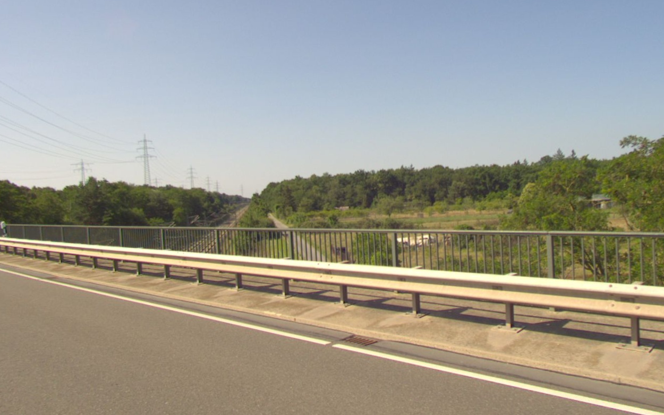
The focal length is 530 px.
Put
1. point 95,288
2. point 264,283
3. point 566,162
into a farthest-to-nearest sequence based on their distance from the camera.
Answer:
point 566,162
point 95,288
point 264,283

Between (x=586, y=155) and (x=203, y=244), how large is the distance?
10547 mm

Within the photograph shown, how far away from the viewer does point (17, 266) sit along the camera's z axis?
1661cm

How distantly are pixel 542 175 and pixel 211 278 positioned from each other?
407 inches

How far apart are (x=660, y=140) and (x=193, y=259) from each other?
33.8 feet

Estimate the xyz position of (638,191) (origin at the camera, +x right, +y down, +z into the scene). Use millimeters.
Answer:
(6672, -334, 11267)

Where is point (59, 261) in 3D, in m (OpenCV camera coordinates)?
(-8.22, 1.60, 16.38)

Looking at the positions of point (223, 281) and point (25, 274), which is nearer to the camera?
point (223, 281)

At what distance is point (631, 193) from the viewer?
450 inches

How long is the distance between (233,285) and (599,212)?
10.4 metres

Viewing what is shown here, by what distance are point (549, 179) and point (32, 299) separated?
13.1 metres

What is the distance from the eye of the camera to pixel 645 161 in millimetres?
11437

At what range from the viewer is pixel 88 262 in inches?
647

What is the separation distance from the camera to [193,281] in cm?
1108

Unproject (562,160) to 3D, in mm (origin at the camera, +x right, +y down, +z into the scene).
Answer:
(7125, -1401, 16100)

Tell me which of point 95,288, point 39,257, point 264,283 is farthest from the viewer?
point 39,257

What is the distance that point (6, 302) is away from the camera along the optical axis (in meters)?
9.80

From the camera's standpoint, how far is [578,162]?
14639mm

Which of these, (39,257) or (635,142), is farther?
(39,257)

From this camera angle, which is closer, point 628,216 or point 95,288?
point 95,288

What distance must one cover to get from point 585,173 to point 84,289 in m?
12.8

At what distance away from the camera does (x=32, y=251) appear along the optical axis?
18318 mm

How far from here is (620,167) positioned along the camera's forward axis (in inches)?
497
